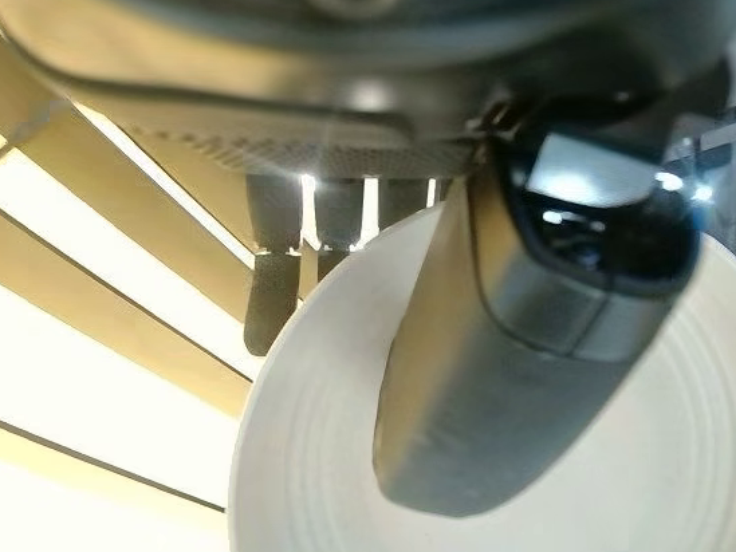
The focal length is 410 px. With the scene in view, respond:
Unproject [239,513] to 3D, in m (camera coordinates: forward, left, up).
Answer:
(0.101, 0.032, -0.059)

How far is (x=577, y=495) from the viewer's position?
5.40 inches

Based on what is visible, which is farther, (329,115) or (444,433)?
(444,433)

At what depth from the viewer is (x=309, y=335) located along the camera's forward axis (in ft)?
0.339

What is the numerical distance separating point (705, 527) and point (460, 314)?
0.135m

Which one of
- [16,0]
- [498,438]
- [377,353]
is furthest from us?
[377,353]

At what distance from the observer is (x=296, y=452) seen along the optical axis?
0.111 meters

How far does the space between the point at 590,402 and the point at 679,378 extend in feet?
0.296

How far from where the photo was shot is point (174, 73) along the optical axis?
53 millimetres

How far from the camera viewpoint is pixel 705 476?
0.124 metres

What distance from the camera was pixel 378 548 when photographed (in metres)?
0.126

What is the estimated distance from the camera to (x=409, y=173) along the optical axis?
0.239 ft

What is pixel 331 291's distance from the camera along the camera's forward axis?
101mm

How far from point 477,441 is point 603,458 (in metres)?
0.091

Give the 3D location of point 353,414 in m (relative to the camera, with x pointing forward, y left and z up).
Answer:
(0.118, 0.004, -0.041)

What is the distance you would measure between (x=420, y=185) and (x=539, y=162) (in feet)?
0.169

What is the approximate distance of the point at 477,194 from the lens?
0.060 meters

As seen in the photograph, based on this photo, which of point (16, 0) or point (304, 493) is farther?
point (304, 493)

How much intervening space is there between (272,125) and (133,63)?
17 millimetres

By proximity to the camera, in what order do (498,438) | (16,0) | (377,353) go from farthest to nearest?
(377,353)
(498,438)
(16,0)

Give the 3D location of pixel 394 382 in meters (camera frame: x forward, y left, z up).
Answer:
(0.092, -0.006, -0.025)

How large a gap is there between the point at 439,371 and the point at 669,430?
111mm

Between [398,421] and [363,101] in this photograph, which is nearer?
[363,101]
